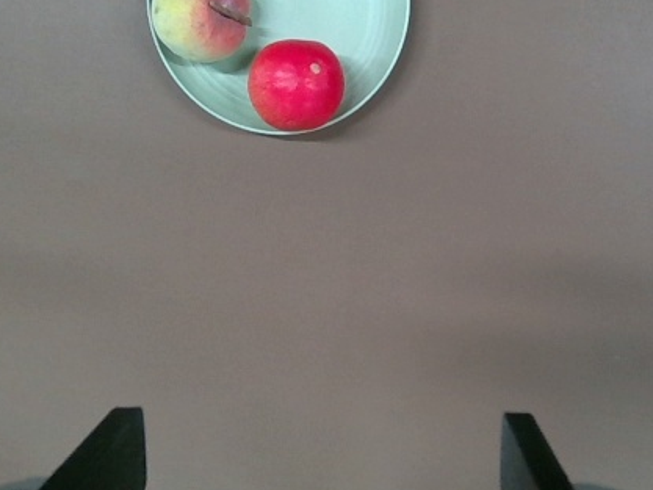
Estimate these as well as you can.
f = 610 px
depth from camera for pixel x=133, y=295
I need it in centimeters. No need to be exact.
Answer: Roughly 61 cm.
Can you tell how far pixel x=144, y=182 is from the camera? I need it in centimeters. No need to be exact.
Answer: Roughly 58 cm.
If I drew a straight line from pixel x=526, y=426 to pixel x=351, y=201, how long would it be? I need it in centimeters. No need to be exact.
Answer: Roughly 44 cm.
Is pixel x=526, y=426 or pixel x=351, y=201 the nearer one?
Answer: Pixel x=526, y=426.
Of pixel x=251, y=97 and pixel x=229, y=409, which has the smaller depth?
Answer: Pixel x=251, y=97.
